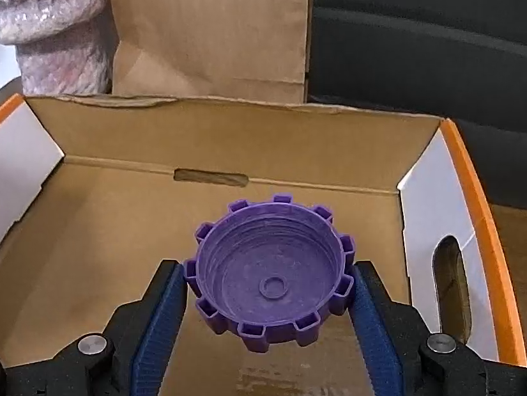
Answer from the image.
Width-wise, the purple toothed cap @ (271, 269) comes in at 50 mm.
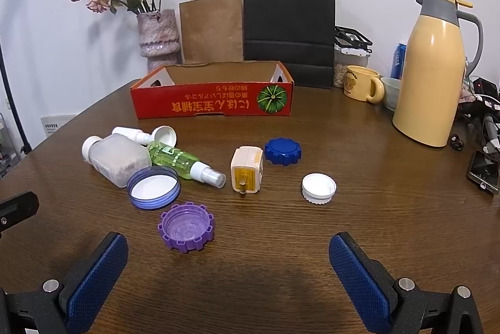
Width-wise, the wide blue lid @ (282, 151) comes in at 51 mm.
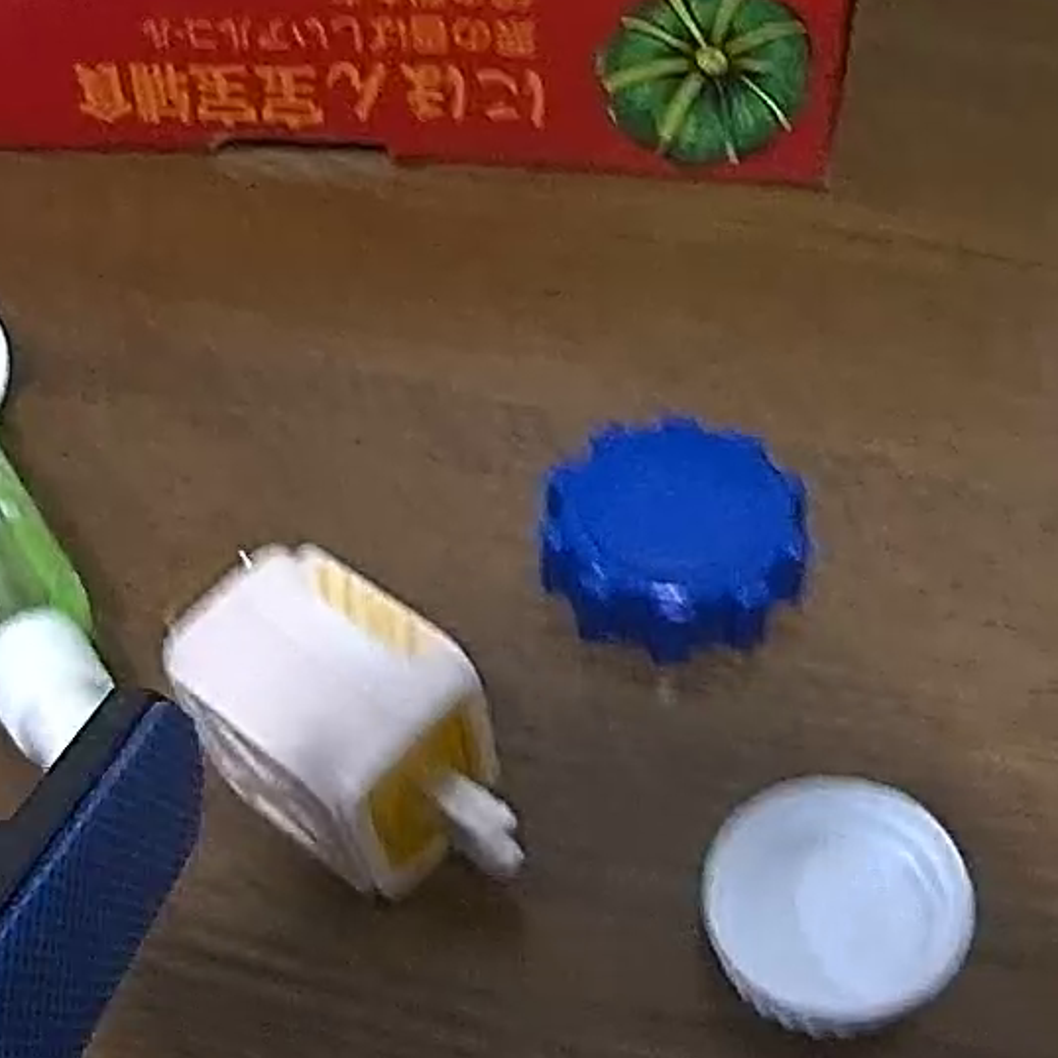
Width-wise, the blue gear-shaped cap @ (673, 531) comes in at 50 mm.
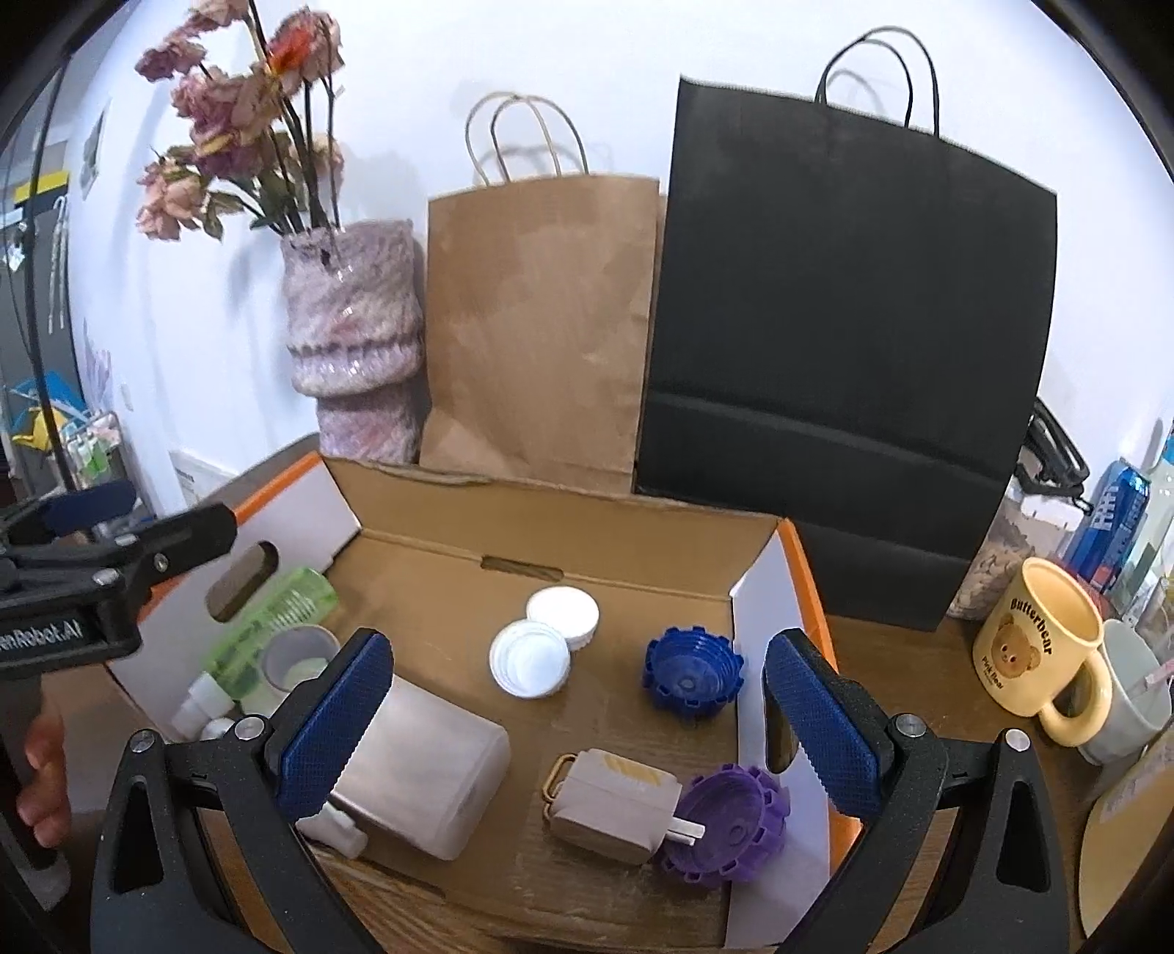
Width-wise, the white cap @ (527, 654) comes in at 41 mm.
